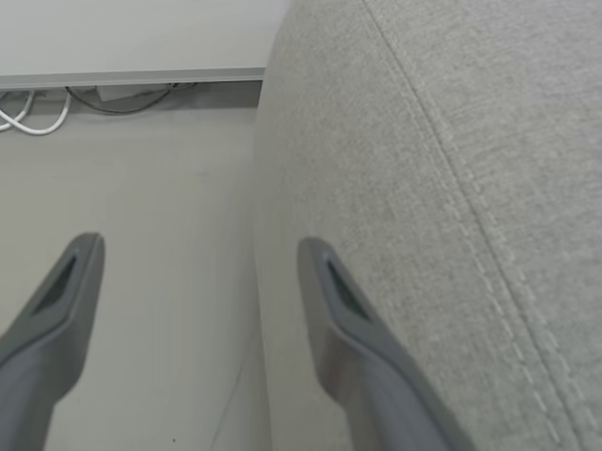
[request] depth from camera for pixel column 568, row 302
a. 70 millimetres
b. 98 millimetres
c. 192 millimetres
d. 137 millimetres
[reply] d
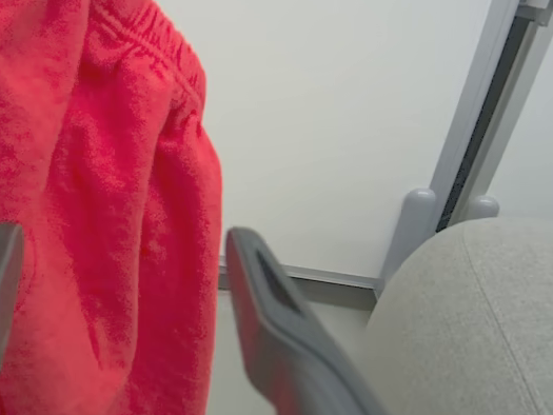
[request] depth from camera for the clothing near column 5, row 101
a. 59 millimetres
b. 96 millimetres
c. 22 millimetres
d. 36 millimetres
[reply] b
